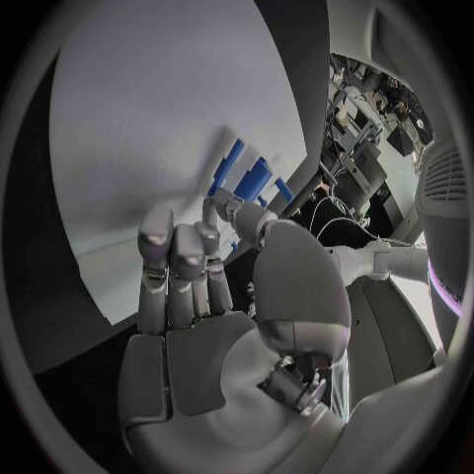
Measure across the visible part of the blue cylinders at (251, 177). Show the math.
Real size ≈ 2.3 cm
Opposite edges: (245, 173), (263, 186)
Size in pixels = √((263 − 245)² + (186 − 173)²) = 22 px
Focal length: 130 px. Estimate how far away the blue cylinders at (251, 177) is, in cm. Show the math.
Depth = focal length × real size ÷ size in pixels = 130 × 2.3 ÷ 22 = 13.6 cm
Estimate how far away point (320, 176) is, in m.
1.16
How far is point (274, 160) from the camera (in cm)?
18.4
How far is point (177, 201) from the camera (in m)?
0.11
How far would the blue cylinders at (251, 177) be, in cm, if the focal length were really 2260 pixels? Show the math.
Depth = focal length × real size ÷ size in pixels = 2260 × 2.3 ÷ 22 = 236.3 cm
